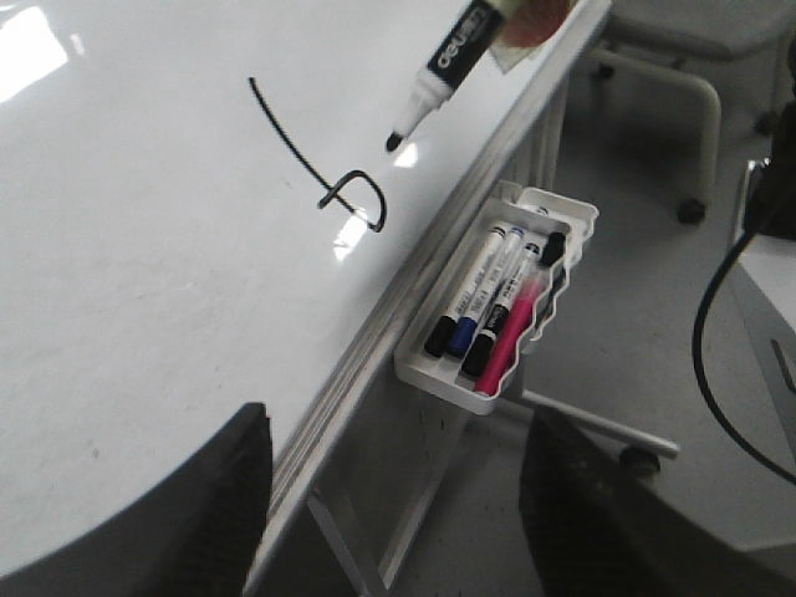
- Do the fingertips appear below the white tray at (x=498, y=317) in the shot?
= yes
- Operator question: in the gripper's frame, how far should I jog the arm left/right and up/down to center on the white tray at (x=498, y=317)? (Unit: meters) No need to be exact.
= right by 0.08, then down by 0.13
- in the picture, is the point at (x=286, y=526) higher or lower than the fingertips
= lower
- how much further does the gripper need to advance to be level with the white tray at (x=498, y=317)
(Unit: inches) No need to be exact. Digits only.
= 14
